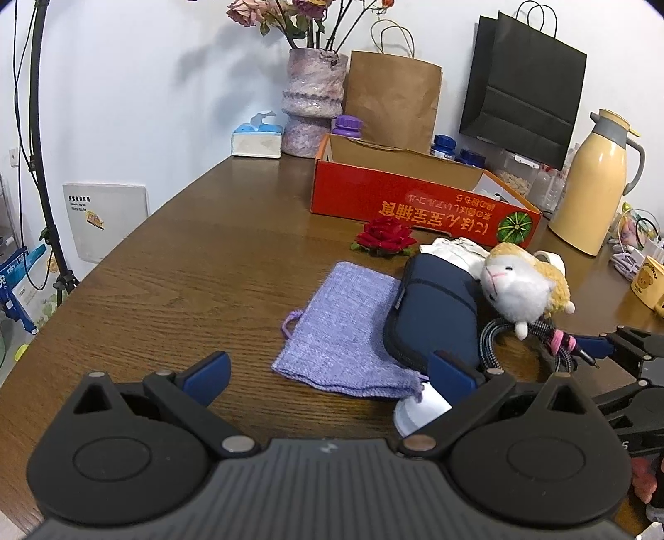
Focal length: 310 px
> How much further away from here is the tabletop at pixel [187, 271] than the plush toy at pixel [519, 287] (centimetres)? Answer in JSON.
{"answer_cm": 5.0}
> How much further away from here is point [155, 177] than the purple pouch at pixel [340, 328] (centimetres)? Answer in JSON.
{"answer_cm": 55.7}
> How much further away from here is point [106, 177] than the cup at pixel [414, 413] (centimetres)? Answer in JSON.
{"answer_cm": 61.1}
> How much further away from here is point [571, 216] than the navy case at pixel [435, 306] (centimetres)? Answer in JSON.
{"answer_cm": 27.9}
> How much further away from here is point [125, 309] than point [145, 370] (centimetres)? Answer in JSON.
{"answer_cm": 3.9}
